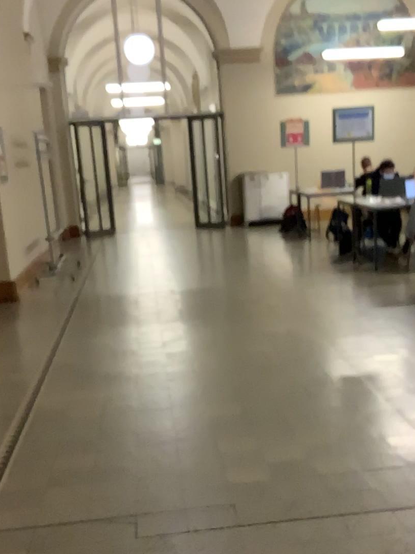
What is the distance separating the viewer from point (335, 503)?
3155 mm

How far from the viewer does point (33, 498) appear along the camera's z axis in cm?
344

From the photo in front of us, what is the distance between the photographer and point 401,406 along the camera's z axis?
165 inches

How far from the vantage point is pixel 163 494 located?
3.37 meters

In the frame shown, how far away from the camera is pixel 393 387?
4.51 metres
